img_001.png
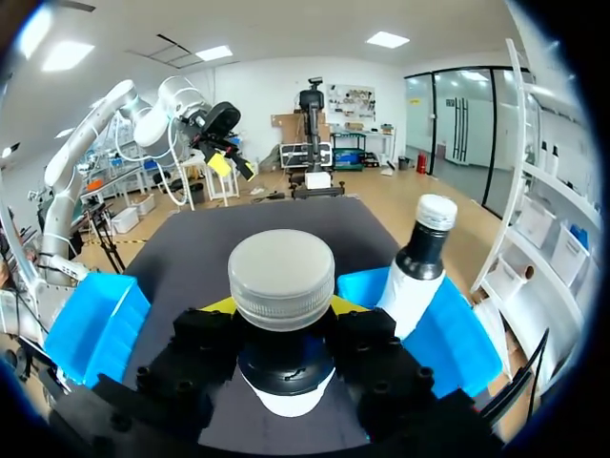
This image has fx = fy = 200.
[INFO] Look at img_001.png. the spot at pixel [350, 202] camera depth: 647 millimetres.
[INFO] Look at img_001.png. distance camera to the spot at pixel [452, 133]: 2625 millimetres.
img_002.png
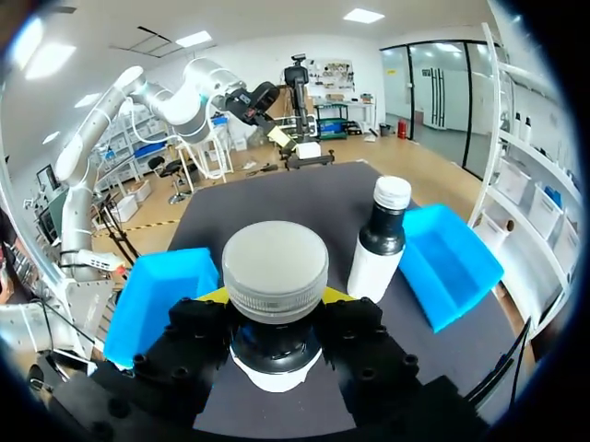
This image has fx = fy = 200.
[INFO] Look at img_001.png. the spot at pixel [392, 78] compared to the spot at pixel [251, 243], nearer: The spot at pixel [251, 243].
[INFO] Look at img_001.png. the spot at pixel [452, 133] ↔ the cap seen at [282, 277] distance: 4276 millimetres.
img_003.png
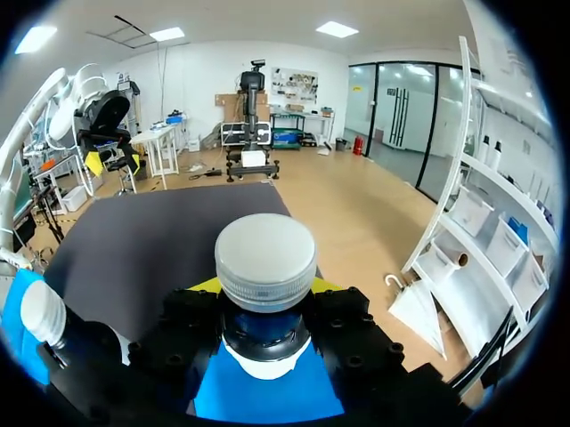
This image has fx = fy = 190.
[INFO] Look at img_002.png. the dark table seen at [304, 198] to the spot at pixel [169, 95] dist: 552 millimetres.
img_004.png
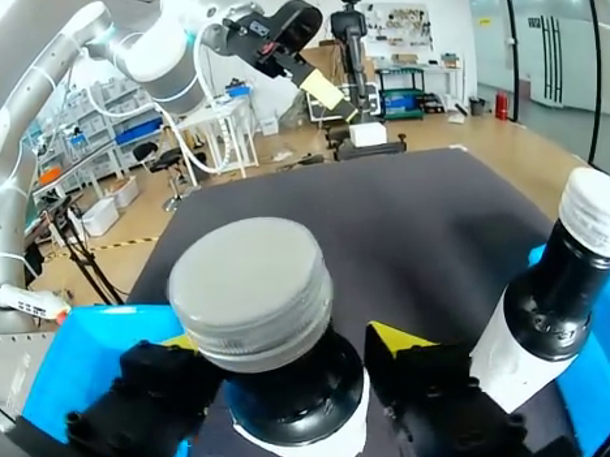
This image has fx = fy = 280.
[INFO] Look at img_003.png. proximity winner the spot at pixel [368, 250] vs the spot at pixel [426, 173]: The spot at pixel [368, 250].
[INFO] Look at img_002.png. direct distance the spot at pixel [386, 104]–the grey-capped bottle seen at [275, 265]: 5462 millimetres.
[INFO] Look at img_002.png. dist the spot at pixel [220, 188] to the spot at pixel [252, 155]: 2973 millimetres.
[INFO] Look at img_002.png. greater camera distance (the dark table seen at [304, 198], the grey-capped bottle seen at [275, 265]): The dark table.
